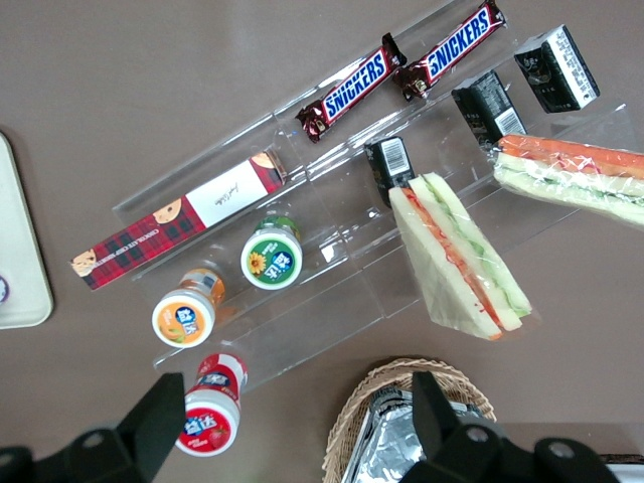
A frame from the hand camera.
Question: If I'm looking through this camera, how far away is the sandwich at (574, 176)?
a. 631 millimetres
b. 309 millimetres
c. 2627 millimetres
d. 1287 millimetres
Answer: b

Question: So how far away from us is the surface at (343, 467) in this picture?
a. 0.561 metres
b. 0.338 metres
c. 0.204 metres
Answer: a

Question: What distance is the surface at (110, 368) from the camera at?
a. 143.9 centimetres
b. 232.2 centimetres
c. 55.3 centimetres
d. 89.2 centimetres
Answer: c

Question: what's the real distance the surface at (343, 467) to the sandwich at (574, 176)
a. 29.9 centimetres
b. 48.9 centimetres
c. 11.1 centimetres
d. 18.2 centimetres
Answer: b

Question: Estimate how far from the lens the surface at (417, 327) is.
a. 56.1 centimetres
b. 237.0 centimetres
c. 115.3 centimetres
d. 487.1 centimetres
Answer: a

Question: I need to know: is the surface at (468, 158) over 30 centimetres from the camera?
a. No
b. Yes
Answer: b

